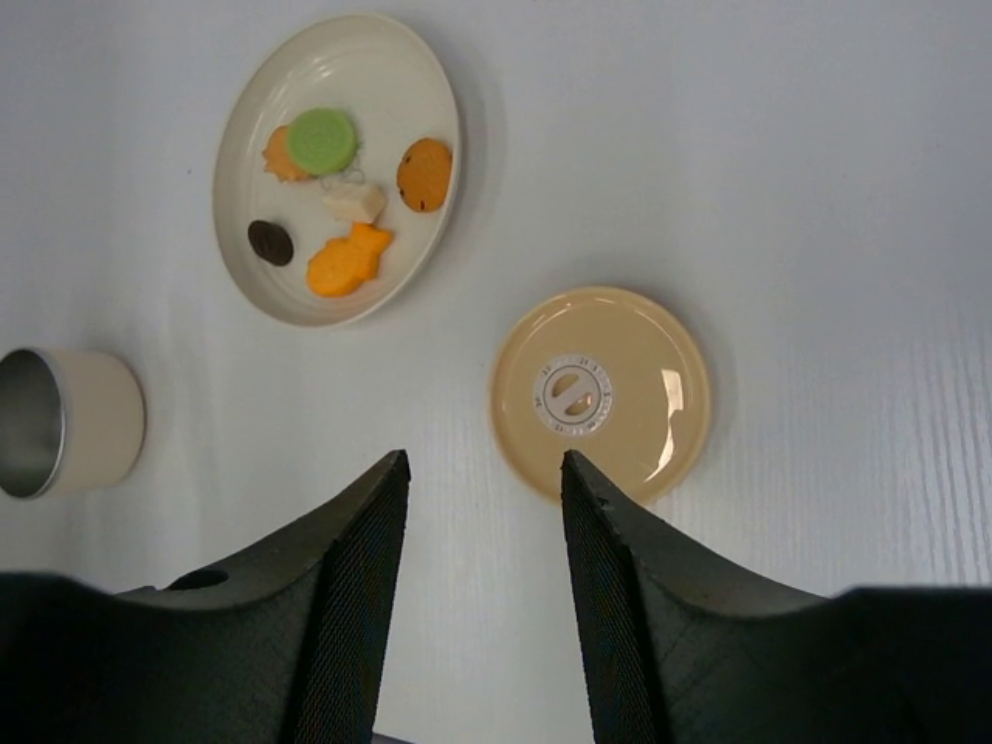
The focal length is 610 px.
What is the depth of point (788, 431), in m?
0.280
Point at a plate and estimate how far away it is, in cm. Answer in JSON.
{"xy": [372, 132], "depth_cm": 38.5}
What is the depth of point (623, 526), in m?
0.096
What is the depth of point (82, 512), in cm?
51.8
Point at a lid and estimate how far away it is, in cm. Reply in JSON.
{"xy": [603, 392], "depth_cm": 30.9}
